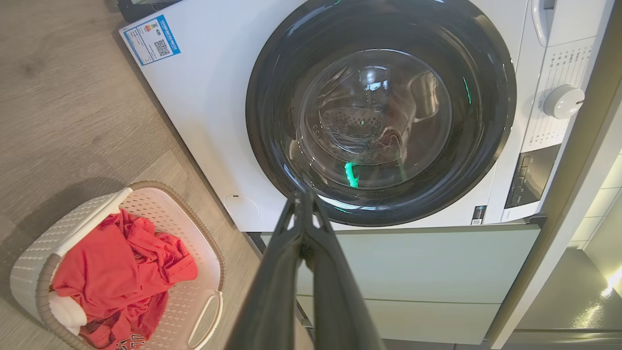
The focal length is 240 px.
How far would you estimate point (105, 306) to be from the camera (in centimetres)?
35.5

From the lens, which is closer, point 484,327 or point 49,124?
point 49,124

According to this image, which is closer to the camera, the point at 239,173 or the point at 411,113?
the point at 411,113

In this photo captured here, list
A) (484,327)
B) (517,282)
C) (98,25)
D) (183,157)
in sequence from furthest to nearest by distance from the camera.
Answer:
(484,327) > (517,282) > (183,157) > (98,25)

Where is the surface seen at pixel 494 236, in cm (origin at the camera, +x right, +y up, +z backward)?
(47.1, -17.7, -59.8)

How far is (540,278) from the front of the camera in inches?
24.87

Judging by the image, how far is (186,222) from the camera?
454mm

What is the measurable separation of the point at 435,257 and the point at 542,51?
57.1 centimetres

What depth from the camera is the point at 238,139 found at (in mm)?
551

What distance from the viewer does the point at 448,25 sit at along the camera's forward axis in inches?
12.83

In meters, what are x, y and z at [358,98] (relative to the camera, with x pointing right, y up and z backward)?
(0.094, 0.135, -0.467)

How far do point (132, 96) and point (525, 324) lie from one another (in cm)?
175.6

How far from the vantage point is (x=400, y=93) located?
0.442 meters

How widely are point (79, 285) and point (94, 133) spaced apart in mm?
264

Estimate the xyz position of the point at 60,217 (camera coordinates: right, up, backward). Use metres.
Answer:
(-0.404, -0.081, -0.368)

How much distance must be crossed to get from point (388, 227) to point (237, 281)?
1.727 feet

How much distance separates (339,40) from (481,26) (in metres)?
0.198

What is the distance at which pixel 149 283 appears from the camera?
42.8 cm

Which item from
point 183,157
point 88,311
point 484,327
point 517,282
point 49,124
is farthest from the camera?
point 484,327

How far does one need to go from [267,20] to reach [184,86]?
0.235 meters

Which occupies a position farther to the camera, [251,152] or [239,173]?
[239,173]

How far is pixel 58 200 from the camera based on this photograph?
36.8 centimetres

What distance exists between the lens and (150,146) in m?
0.538
